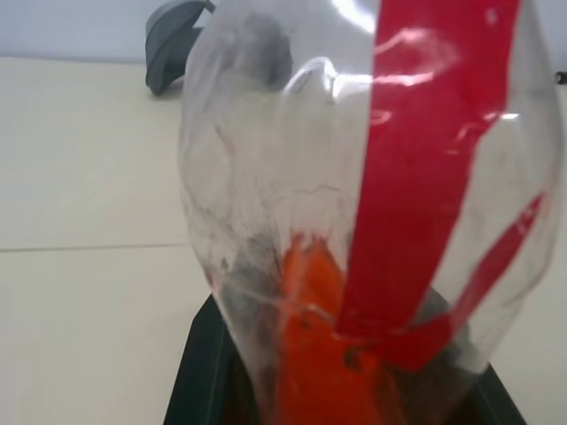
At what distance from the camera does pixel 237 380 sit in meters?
0.06

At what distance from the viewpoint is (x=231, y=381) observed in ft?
0.19

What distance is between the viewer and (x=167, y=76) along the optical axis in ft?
1.20

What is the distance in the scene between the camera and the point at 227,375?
0.06 metres

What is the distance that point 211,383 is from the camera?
0.06 metres
